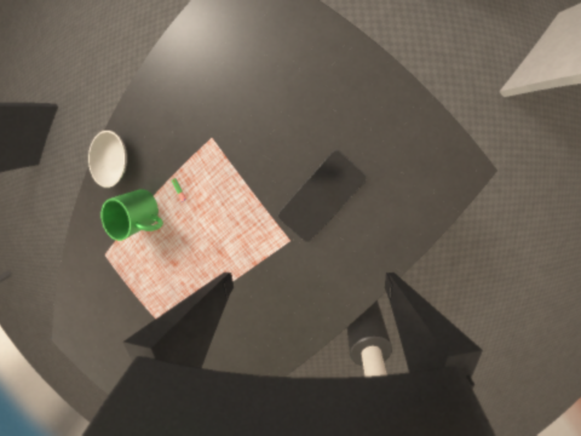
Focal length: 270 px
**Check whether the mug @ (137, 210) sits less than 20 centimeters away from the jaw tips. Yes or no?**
no

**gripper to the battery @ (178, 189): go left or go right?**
left

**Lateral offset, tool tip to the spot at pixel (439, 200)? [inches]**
right by 8.4 inches

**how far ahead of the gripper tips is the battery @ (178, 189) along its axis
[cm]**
29.2 centimeters

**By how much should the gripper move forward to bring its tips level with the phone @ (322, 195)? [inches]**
11.5 inches

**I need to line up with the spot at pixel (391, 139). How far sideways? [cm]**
right by 12.1 centimeters

